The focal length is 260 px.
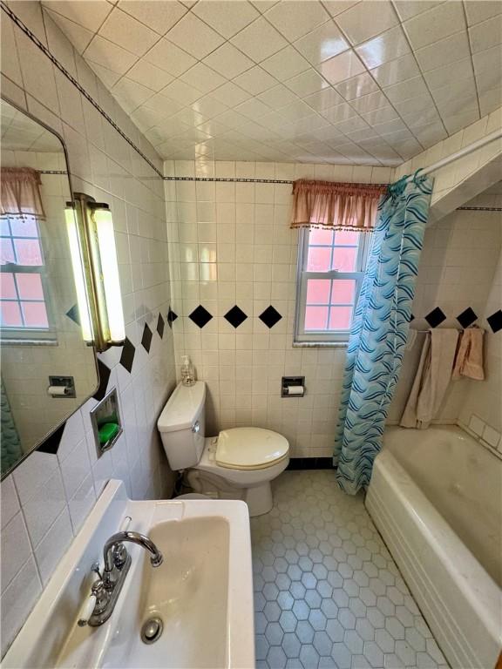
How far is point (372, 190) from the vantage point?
1531 mm

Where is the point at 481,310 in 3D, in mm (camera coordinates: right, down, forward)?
(1613, -168, 1789)

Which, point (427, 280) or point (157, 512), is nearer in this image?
point (157, 512)

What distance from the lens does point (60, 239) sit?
625 millimetres

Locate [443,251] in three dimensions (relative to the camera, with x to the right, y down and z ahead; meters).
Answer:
(1.28, -0.55, 1.70)

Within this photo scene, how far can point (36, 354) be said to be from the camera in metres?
0.56

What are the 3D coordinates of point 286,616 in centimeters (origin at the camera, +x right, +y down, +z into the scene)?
(17, 133, 120)

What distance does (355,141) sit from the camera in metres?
1.24

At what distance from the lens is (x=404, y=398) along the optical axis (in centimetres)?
194

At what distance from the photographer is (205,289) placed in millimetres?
1683

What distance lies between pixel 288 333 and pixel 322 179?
974 millimetres

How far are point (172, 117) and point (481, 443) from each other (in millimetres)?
2633

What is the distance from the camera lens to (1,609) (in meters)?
0.50

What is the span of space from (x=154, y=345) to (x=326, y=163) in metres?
1.46

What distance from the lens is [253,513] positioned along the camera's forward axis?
1652mm

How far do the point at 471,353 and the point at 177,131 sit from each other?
7.28ft

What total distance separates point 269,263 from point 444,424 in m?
1.83

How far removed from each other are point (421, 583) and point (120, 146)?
7.67 ft

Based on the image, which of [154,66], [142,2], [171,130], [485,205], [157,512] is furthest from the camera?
[485,205]

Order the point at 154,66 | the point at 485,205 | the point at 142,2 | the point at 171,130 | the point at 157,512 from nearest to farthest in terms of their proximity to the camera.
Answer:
the point at 142,2 → the point at 154,66 → the point at 157,512 → the point at 171,130 → the point at 485,205

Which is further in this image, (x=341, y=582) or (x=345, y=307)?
(x=345, y=307)

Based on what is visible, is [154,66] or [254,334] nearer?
[154,66]

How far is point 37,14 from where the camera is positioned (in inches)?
22.9
